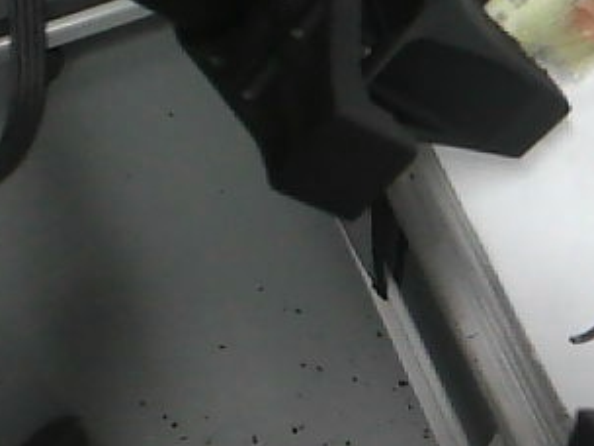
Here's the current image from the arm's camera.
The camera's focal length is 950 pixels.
From where this photo was taken, how far away is the spot at (335, 368)? [m] A rough figure will do.
1.2 m

Where along the depth axis is the spot at (235, 333), counting from the camera? [m] A rough figure will do.
1.2 m

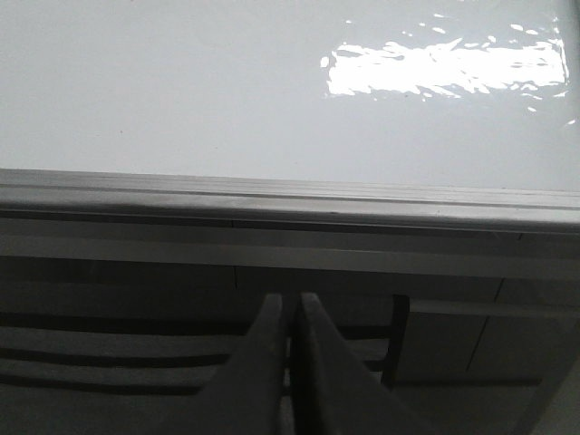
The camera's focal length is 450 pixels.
From where this photo was taken, how far away is the spot at (356, 227)? [m] A rough figure will do.
0.2 m

Where along the depth axis is the spot at (78, 194), counting from the camera? [m] A rough figure will do.
0.2 m

